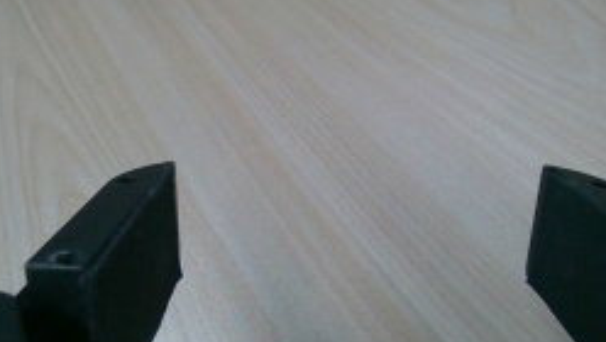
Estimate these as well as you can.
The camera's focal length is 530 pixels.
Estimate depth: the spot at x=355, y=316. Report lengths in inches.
5.4
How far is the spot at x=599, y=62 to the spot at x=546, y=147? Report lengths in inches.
1.6
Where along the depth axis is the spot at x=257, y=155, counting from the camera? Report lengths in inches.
6.9
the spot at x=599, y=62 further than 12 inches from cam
No
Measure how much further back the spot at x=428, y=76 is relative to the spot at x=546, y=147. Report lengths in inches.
1.0
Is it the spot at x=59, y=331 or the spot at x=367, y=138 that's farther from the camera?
spot at x=367, y=138
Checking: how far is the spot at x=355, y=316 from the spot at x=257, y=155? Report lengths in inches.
2.5
